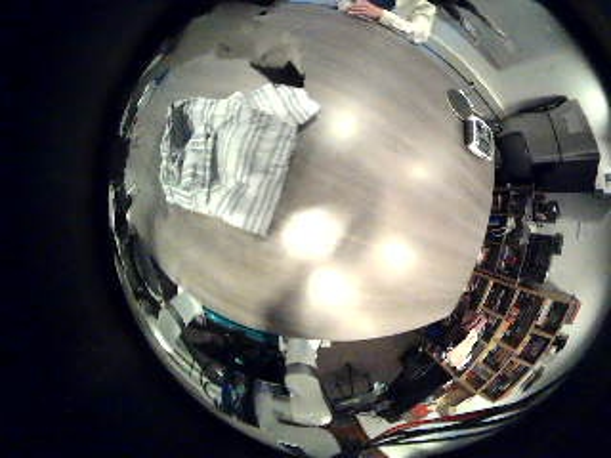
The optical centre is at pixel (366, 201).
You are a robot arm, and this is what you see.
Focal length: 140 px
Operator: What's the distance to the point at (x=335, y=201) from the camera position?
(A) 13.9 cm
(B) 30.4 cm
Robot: B
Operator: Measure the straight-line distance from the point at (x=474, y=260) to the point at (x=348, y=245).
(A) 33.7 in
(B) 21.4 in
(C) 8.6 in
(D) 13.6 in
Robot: B
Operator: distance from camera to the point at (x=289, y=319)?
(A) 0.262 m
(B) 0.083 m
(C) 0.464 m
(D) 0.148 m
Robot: A
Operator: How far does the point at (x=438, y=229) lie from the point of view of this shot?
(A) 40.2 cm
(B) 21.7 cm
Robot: A
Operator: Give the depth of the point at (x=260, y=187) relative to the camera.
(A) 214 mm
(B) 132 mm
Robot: A
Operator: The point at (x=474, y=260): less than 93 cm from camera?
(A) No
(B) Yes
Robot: B
